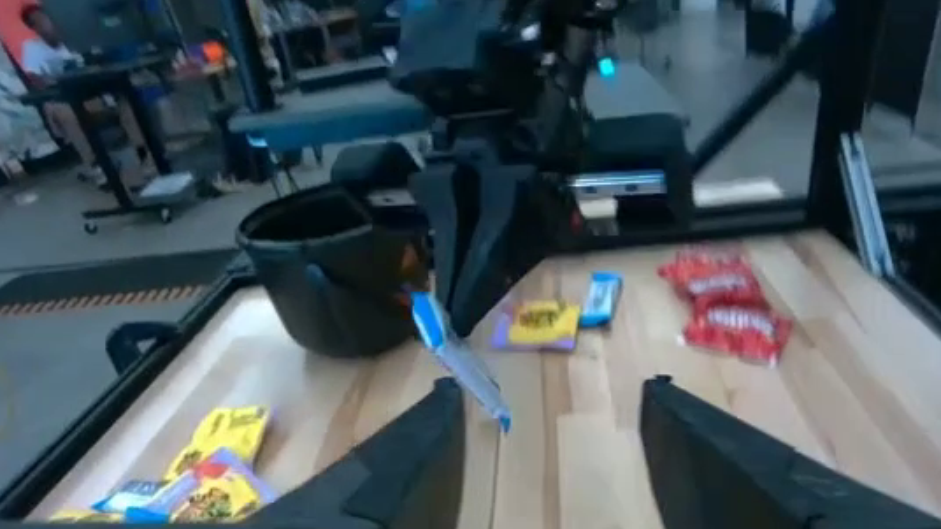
<question>Can I get the width of the red packet at (x=738, y=331) in millimetres? Roughly is fine. Spell it out.</question>
<answer>seventy-eight millimetres</answer>
<question>In the actual world, the red packet at (x=738, y=331) is how far from the black bucket at (x=341, y=266) in millimetres? Roughly is fine. Spell it out.</question>
<answer>three hundred forty-six millimetres</answer>
<question>Give me the depth of the black bucket. (in millimetres) Roughly is fine. Spell it out.</question>
<answer>four hundred eighty millimetres</answer>
